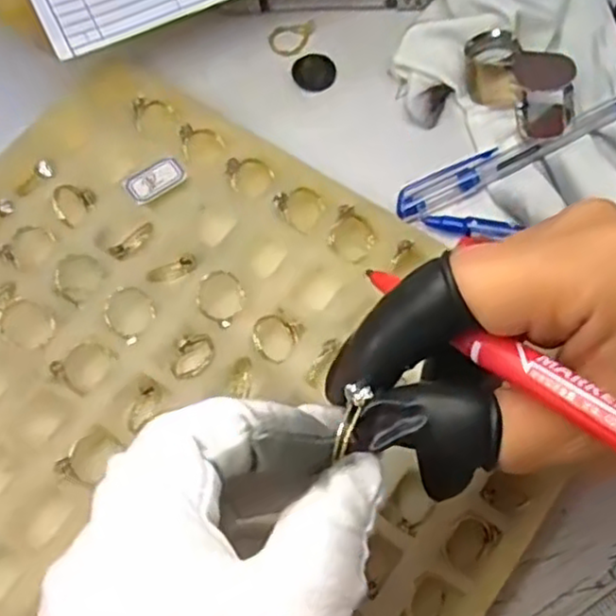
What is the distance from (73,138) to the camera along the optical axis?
1.042 feet

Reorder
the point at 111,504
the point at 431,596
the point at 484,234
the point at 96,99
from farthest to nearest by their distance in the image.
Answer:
the point at 96,99 > the point at 484,234 > the point at 431,596 > the point at 111,504

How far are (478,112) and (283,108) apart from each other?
0.287 ft

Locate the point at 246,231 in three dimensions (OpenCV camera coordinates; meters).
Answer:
(-0.023, -0.029, 0.293)

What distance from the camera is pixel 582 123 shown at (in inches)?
12.05

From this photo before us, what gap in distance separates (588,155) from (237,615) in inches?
9.70

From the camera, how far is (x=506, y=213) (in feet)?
0.97

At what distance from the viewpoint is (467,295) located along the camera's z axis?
15.3cm

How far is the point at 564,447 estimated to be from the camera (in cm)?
15.5

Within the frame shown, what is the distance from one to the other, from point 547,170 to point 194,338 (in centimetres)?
16.3

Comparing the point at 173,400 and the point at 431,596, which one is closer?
the point at 431,596

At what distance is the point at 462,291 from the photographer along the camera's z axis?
15.3 cm

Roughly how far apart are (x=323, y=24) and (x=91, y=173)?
130 mm

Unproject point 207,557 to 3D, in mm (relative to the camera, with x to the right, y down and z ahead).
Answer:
(-20, 51, 142)

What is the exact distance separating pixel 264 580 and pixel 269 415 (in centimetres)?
3.9

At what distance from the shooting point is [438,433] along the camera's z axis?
16.0 centimetres

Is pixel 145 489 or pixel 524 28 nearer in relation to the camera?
pixel 145 489

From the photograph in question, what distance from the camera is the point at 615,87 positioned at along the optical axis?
30.9 centimetres

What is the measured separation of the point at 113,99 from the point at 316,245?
0.11 m

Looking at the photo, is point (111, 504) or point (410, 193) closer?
point (111, 504)

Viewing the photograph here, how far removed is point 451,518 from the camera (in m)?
0.23

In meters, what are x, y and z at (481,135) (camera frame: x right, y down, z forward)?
(0.077, -0.075, 0.312)

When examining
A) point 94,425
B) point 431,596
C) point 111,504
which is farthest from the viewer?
point 94,425
